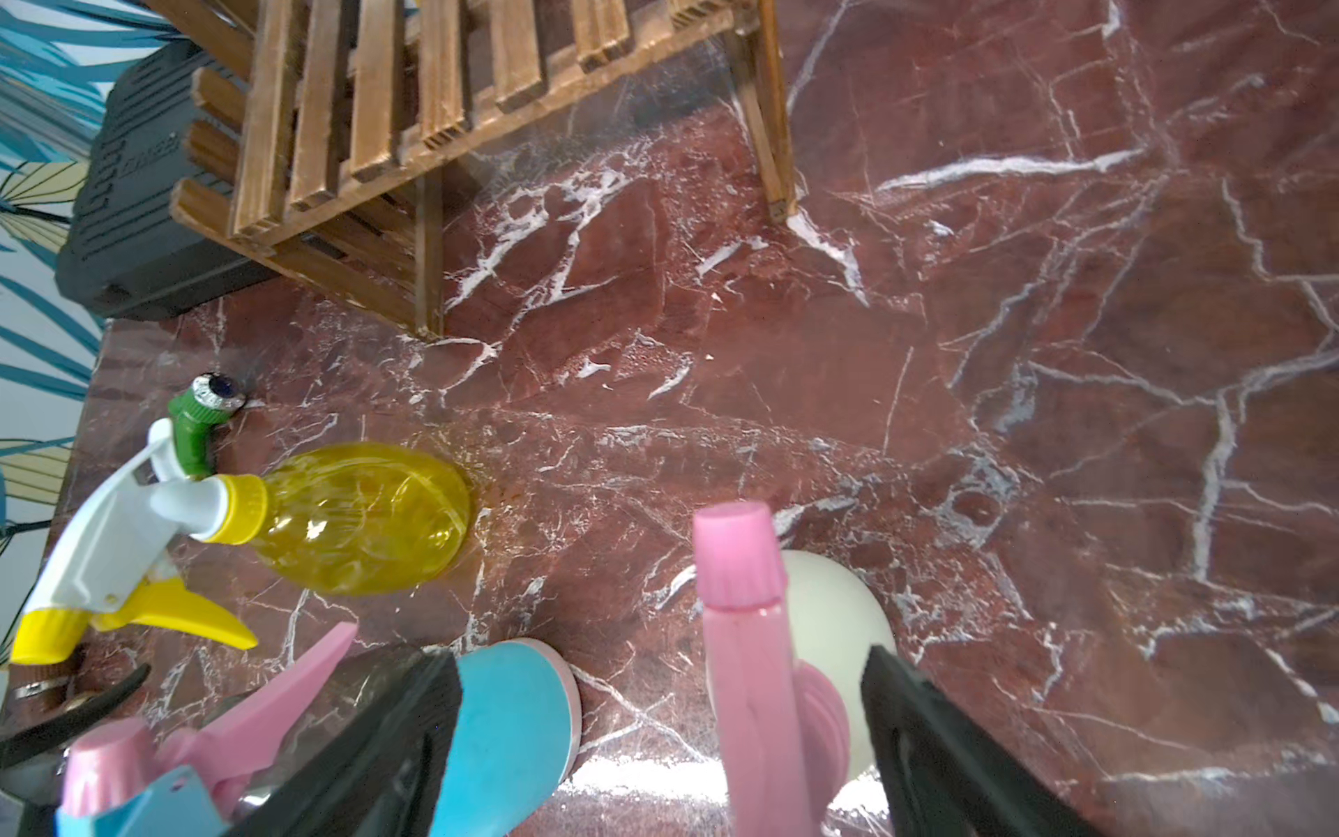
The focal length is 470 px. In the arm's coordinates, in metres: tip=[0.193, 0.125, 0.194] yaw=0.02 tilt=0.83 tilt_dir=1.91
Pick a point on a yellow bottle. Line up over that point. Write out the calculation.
Yellow bottle: pixel (356, 518)
Where the gripper would land: (768, 614)
Offset right in the image ~ -0.216 m
Offset up in the image ~ 0.045 m
Image right, in the arm's axes = (cos(yaw), sin(yaw)) = (cos(0.02), sin(0.02)) = (1.000, 0.020)
Image up, in the arm's axes = (-sin(yaw), cos(yaw)) = (-0.020, 1.000)
Move = offset right * image right + offset up * image up = -0.216 * (1.000, 0.020) + 0.045 * (-0.020, 1.000) = (-0.217, 0.041) m
Target = tip + move = (0.193, 0.125) + (-0.217, 0.041) = (-0.024, 0.166) m
Length of the move = sqrt((-0.217)**2 + 0.041**2) = 0.221 m
Lined up before the move (within 0.02 m)? 0.221 >= 0.02, so no
